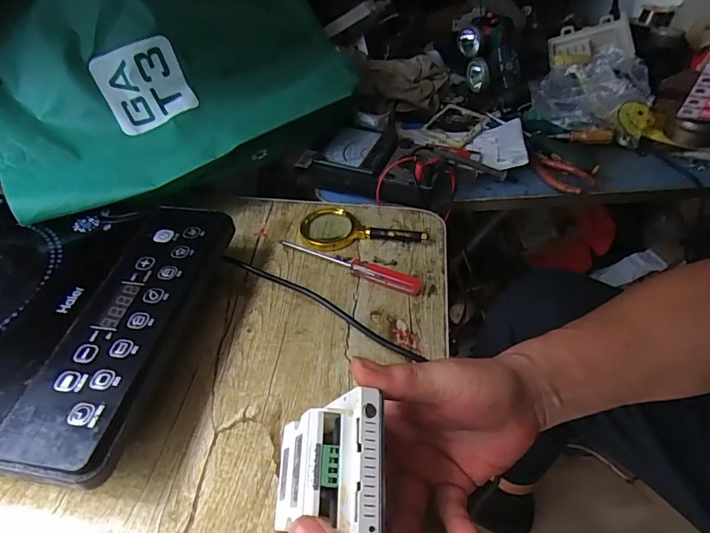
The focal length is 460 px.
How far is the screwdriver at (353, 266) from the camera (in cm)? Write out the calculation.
Edge pixels: (282, 240), (421, 290)
True size across the view ≈ 16.2 cm
Size in the image = √((421 − 282)² + (290 − 240)²) = 148 px
Distance = focal length × true size ÷ size in the image = 460 × 16.2 ÷ 148 = 50.4 cm
